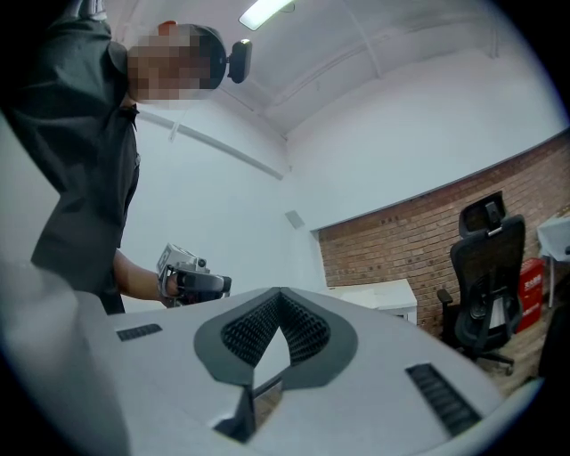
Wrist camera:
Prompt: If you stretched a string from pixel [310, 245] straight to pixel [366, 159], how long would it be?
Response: about 1.08 m

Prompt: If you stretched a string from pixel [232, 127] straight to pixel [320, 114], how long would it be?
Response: about 1.29 m

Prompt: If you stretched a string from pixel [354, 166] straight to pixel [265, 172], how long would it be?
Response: about 0.96 m

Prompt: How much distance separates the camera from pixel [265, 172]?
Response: about 1.46 m

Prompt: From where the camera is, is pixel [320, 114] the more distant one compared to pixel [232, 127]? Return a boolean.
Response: true

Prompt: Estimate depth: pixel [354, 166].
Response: about 1.25 m

